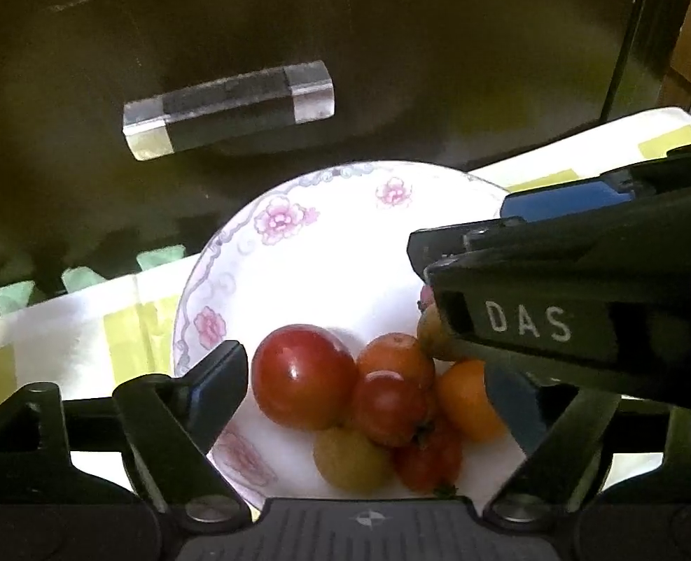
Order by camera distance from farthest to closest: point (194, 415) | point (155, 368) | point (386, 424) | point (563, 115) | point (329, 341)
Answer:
point (563, 115) > point (155, 368) > point (329, 341) > point (386, 424) > point (194, 415)

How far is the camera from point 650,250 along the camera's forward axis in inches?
2.54

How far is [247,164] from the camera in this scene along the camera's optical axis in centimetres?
25.4

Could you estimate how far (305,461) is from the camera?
0.668ft

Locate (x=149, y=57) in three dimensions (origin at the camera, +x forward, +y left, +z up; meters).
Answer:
(0.193, 0.083, 0.091)

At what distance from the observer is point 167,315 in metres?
0.254

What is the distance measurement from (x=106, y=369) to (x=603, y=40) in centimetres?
32.3

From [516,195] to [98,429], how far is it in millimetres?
149

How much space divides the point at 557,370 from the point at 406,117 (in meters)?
0.201

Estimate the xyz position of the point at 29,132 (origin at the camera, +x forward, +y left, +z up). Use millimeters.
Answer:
(199, 144, 63)

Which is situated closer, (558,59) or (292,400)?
(292,400)

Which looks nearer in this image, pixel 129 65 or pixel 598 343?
pixel 598 343

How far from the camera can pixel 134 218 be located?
257 millimetres

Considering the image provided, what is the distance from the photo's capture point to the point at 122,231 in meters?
0.261

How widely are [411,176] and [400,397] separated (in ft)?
0.421

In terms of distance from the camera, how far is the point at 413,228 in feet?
0.877

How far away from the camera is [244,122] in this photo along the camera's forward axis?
0.704 ft

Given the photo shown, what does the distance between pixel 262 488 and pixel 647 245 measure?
15.9cm

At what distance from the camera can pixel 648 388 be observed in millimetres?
64

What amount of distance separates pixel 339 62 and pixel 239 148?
64 millimetres

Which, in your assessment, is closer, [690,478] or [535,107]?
[690,478]

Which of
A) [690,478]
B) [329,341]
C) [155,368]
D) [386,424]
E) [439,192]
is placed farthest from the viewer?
[439,192]

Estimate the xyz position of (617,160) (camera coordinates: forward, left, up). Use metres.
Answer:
(0.298, -0.176, 0.075)
